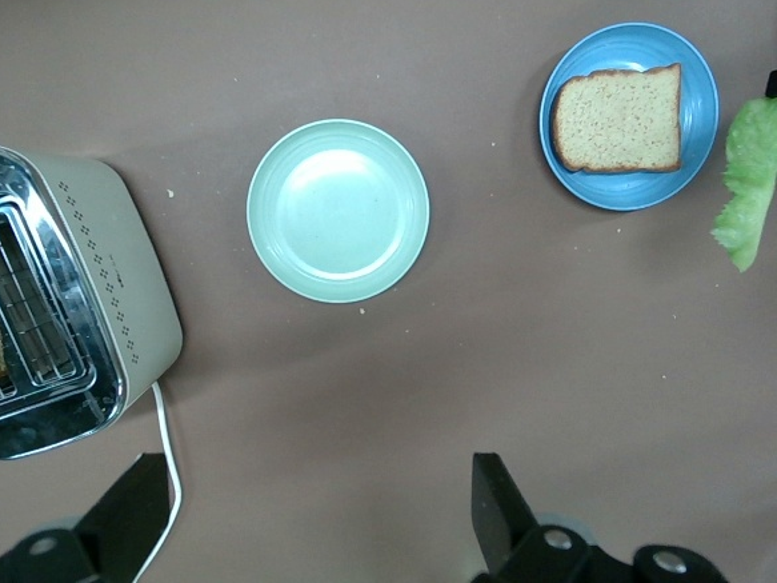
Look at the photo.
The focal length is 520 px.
[request] fingertips—the toaster located at (47, 235) distance, in cm? Number only.
[reply] 34.3
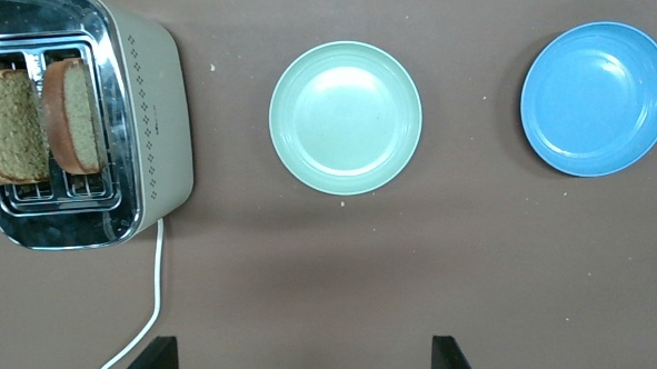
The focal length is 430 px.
[request] fingertips—the mint-green plate located at (346, 106) distance, in cm? Number only.
[reply] 44.3
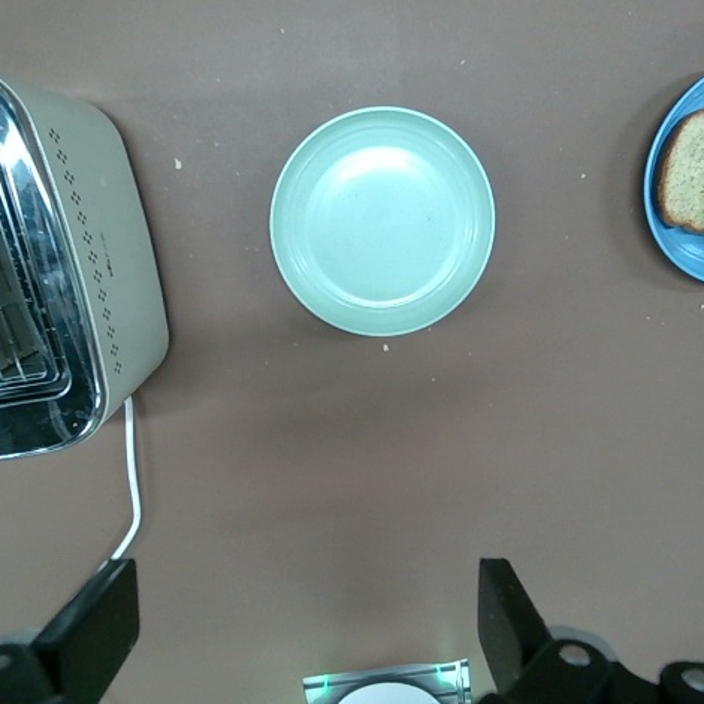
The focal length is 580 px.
[request] fingertips—the mint-green plate located at (383, 207) distance, in cm? Number only.
[reply] 41.0
